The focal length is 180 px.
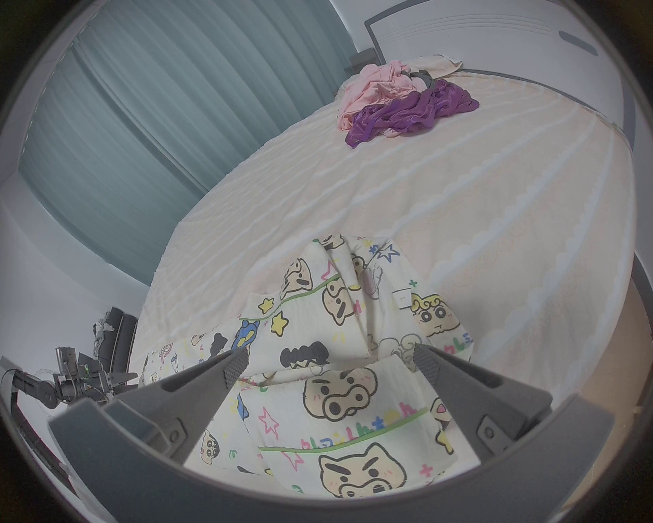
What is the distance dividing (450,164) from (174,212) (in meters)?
1.97

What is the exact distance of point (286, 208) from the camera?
1.106ft

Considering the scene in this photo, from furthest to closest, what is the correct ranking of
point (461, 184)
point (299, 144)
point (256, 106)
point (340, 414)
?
1. point (256, 106)
2. point (299, 144)
3. point (461, 184)
4. point (340, 414)

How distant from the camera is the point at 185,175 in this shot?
1.14m

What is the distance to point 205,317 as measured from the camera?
0.28m

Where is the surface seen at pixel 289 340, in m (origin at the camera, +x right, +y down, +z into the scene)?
(-0.033, 0.071, 0.150)

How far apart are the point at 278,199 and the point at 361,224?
239mm

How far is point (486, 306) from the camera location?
112mm

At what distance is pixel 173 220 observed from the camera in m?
1.34

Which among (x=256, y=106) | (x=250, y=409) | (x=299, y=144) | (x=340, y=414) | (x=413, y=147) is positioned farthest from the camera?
(x=256, y=106)

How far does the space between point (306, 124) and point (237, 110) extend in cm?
74.1

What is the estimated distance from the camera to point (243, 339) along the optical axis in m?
0.18

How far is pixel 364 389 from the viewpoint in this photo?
96mm

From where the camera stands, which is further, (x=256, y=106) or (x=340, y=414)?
(x=256, y=106)

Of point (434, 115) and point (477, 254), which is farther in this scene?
point (434, 115)

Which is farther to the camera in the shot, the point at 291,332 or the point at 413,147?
the point at 413,147

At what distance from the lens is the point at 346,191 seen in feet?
0.90

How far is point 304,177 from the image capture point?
1.228 ft

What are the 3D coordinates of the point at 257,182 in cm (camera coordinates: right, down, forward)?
(-23.0, -26.5, 53.7)

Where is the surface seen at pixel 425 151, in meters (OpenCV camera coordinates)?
(0.167, -0.185, 0.243)

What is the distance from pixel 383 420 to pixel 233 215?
21.88 inches

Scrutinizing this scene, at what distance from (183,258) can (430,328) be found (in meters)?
0.74

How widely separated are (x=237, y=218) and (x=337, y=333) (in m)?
0.43
